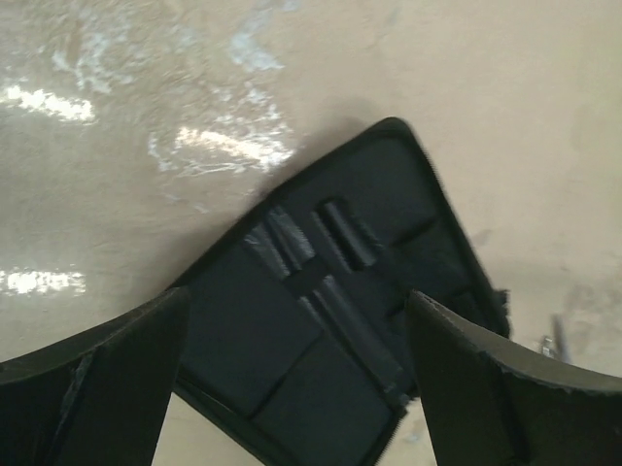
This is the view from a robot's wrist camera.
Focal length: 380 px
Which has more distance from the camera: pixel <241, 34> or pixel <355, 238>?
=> It's pixel <355, 238>.
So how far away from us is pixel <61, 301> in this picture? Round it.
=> That's 20 cm.
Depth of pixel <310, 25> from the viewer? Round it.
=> That's 23 cm.
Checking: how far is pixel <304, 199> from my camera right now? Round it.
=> 24 cm or so.
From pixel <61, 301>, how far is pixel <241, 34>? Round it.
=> Straight line: 18 cm.
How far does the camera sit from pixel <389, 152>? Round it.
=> Roughly 23 cm.
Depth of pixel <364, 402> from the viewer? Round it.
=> Maybe 30 cm.
